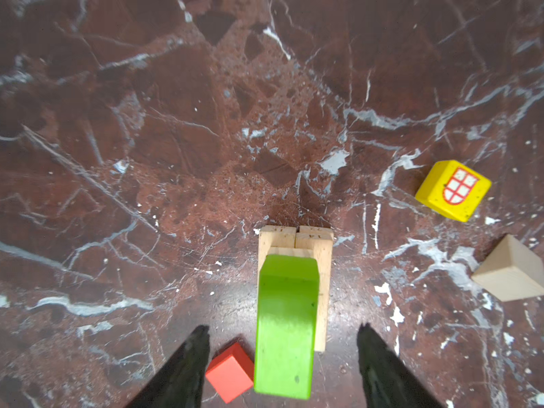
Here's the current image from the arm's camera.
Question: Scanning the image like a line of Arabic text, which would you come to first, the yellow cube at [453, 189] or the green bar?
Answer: the yellow cube

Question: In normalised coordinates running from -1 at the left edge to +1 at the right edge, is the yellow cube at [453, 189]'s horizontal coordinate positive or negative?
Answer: positive

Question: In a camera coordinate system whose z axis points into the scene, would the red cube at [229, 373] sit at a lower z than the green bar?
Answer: no

